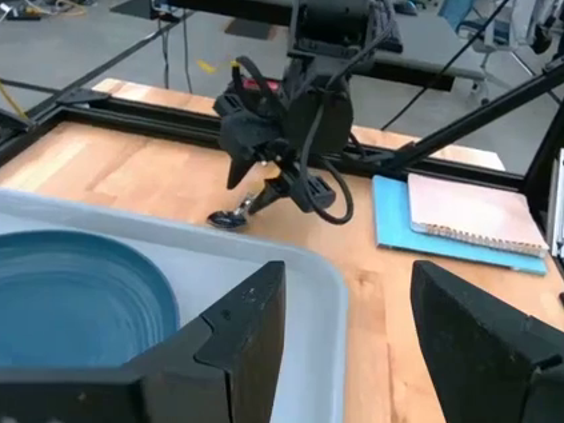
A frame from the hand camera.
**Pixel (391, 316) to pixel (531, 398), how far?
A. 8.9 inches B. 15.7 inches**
B

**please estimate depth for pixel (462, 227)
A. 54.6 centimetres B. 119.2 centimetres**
A

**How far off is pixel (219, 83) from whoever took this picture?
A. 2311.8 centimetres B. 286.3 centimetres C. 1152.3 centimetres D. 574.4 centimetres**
B

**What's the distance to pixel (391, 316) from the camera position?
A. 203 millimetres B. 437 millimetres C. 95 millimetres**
B

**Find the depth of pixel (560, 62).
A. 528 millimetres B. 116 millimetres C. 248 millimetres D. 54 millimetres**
A

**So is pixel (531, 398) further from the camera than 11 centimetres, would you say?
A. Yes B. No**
B

